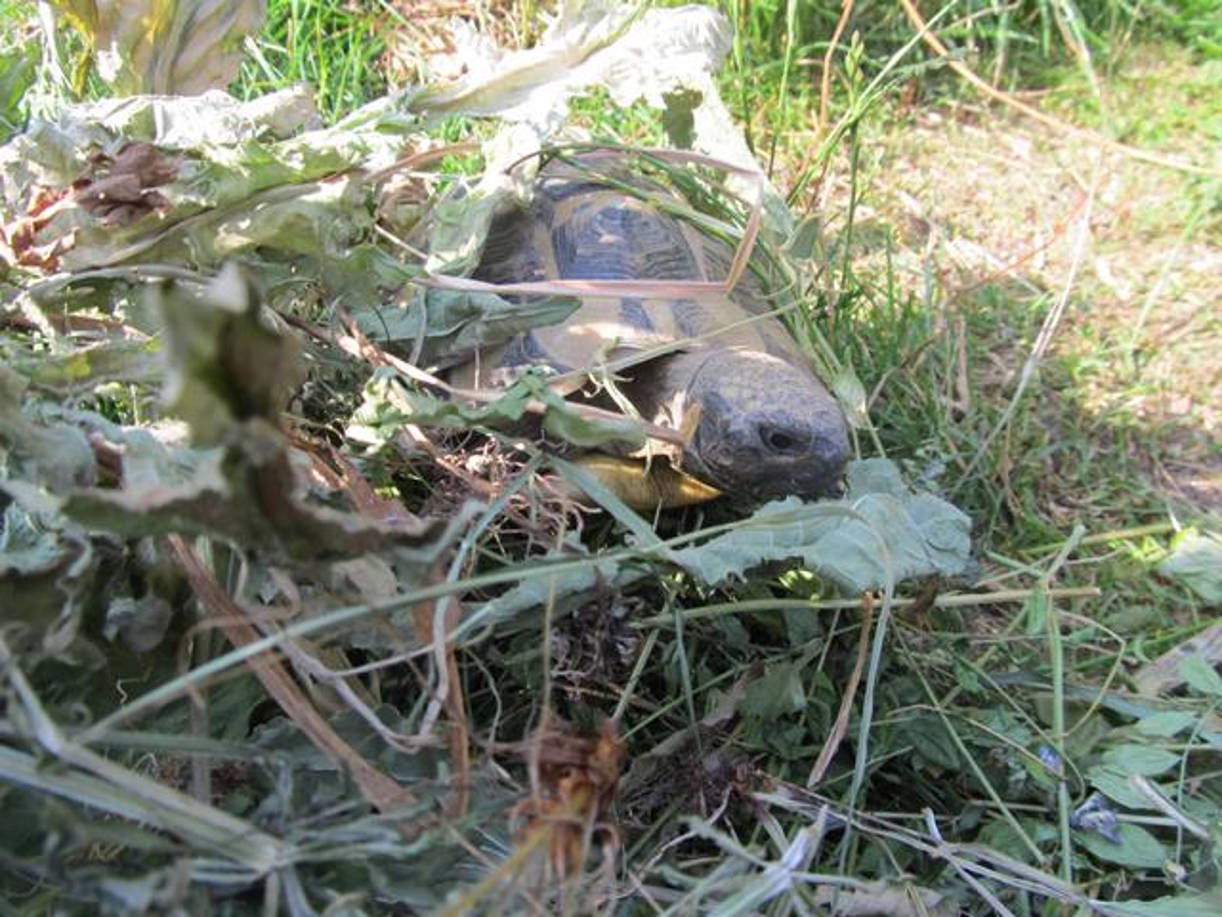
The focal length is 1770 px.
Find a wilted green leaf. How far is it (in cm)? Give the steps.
Location: (846, 535)
Opposite edges: (674, 554), (969, 524)
Apparent size = sqrt((969 - 674)^2 + (554 - 524)^2) = 297 px
Physical size: about 7.4 cm
Depth = focal length * physical size / apparent size = 1770 * 7.4 / 297 = 44.1 cm
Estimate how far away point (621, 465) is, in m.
0.513
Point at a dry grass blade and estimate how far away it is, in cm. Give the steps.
Location: (287, 686)
Opposite edges: (168, 537), (394, 810)
Apparent size = sqrt((394 - 168)^2 + (810 - 537)^2) = 354 px
Physical size: about 7.6 cm
Depth = focal length * physical size / apparent size = 1770 * 7.6 / 354 = 38.0 cm
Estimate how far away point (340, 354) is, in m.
0.499
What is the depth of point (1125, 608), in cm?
58.2
